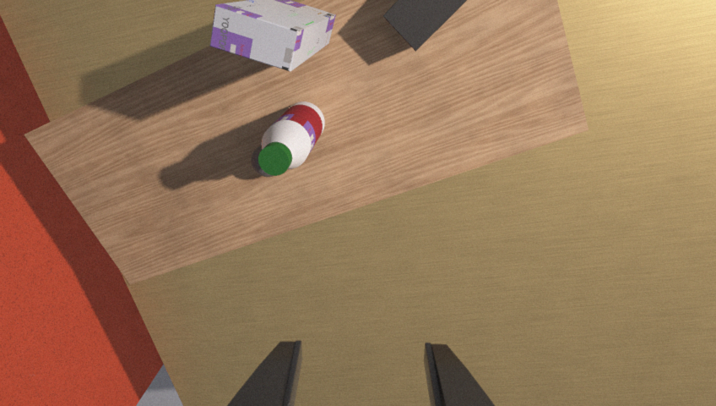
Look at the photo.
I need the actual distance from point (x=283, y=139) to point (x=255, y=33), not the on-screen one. 122 millimeters
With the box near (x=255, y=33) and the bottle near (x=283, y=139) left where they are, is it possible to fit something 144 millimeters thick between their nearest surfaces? no
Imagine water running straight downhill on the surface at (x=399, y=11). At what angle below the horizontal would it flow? 0 degrees
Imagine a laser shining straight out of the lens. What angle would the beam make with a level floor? 64 degrees
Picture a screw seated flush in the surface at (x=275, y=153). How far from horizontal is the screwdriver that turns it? 90 degrees
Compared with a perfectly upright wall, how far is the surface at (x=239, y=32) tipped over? 90 degrees
